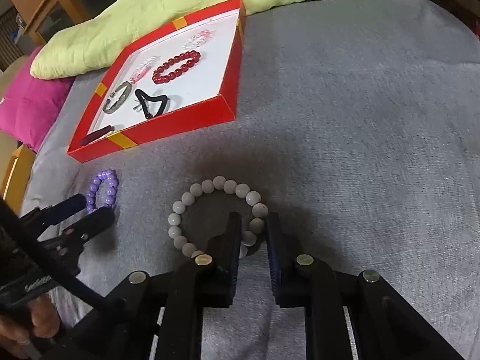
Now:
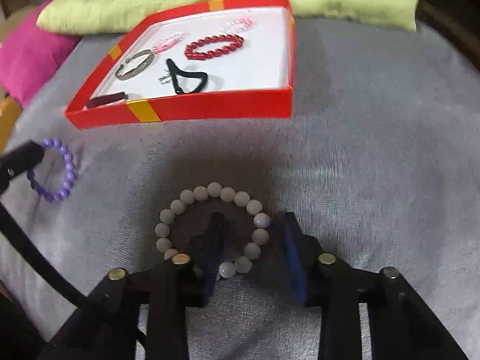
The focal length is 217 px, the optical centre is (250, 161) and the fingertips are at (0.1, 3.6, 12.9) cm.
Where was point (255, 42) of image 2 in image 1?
[210, 52]
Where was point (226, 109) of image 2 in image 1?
[182, 125]
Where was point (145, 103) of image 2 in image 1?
[120, 134]
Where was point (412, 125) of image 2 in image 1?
[371, 95]
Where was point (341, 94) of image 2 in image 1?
[287, 84]
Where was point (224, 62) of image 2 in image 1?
[184, 79]
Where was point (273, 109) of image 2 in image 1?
[217, 115]
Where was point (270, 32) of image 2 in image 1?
[224, 38]
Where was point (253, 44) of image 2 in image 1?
[208, 55]
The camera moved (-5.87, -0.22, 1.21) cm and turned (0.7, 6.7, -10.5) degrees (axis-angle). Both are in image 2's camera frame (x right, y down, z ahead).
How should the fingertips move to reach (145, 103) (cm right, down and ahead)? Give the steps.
Match in image 1: (120, 134)
Lens distortion: too large to triangulate
Depth by eye ≈ 16.1 cm
Right of the camera ≈ -8.8 cm
Down from the camera ≈ -4.9 cm
From the fingertips = (right, down, depth) − fingertips = (-8.8, -4.9, 16.1) − (0.1, 3.6, 12.9) = (-8.9, -8.5, 3.2) cm
Is that point where the fingertips would close? no
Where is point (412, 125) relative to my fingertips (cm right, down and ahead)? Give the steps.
Match in image 1: (371, 95)
Lens distortion: too large to triangulate
Depth by eye ≈ 15.7 cm
Right of the camera ≈ 14.9 cm
Down from the camera ≈ -3.4 cm
From the fingertips = (right, down, depth) − fingertips = (14.9, -3.4, 15.7) − (0.1, 3.6, 12.9) = (14.8, -7.0, 2.8) cm
Is that point where the fingertips would close? no
